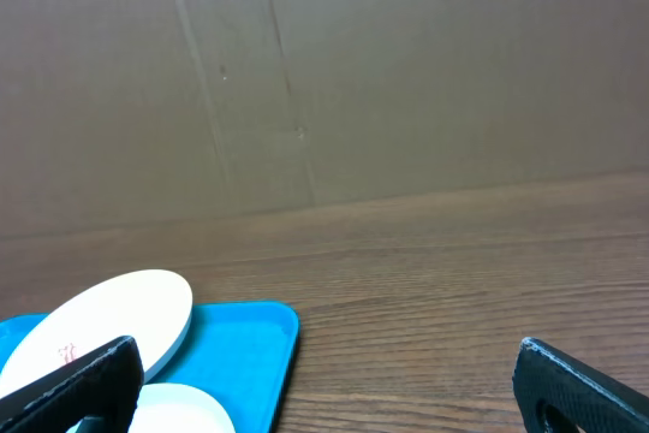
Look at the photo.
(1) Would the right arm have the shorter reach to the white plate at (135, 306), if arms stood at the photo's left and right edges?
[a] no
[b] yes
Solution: a
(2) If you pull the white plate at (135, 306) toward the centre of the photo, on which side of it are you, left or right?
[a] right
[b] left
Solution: a
